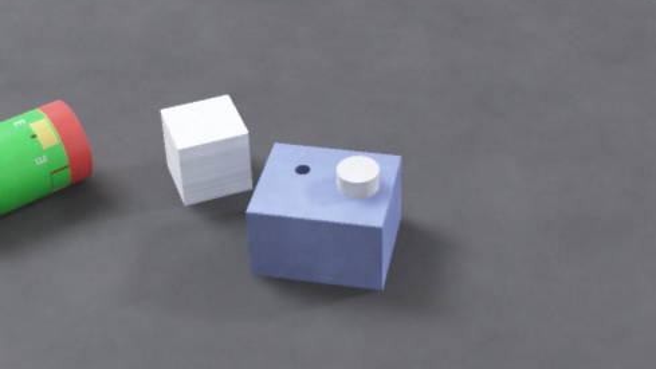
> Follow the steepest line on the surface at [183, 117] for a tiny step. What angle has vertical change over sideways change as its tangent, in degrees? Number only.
0
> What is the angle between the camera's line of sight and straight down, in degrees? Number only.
51
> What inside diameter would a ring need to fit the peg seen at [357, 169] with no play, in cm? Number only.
2.4
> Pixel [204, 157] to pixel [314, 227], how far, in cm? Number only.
10.2
